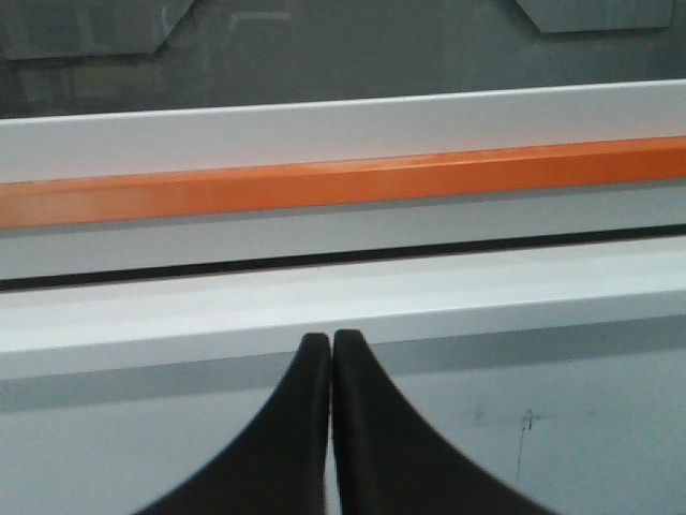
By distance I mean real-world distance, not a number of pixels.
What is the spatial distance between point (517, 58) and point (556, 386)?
84.2 cm

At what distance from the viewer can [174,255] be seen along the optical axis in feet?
1.11

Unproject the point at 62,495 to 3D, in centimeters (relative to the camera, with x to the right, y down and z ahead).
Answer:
(-17.4, 17.1, 34.2)

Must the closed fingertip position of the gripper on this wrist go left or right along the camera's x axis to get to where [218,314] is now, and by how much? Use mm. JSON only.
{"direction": "left", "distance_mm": 67}

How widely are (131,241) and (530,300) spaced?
0.25 meters

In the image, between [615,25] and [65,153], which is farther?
[615,25]

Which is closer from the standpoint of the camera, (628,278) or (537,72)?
(628,278)

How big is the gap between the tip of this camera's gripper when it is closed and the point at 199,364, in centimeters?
21.1

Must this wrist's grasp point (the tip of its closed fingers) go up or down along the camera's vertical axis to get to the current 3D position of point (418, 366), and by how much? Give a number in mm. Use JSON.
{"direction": "down", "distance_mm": 54}

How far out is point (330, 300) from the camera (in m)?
0.32

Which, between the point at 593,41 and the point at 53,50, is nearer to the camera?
the point at 53,50

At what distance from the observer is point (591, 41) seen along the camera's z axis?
40.74 inches

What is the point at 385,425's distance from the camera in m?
0.08

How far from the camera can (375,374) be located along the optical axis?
94 mm

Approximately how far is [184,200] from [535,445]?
0.932 feet

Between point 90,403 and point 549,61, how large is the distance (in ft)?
3.35

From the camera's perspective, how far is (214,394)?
1.047 ft

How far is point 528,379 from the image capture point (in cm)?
34.4

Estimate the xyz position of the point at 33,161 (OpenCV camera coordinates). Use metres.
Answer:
(-0.175, -0.041, 0.312)

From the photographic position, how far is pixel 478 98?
0.33 metres

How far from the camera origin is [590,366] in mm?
345

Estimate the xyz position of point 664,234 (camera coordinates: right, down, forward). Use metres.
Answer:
(0.238, 0.002, 0.382)

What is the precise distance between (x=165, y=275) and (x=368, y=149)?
0.16m

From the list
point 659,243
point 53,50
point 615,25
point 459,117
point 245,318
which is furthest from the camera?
point 615,25

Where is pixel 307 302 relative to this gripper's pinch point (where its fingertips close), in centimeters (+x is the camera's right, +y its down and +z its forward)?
(-1.5, 1.2, 19.4)

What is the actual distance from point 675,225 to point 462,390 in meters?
0.20

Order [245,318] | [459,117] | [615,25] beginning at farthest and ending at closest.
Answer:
[615,25]
[459,117]
[245,318]
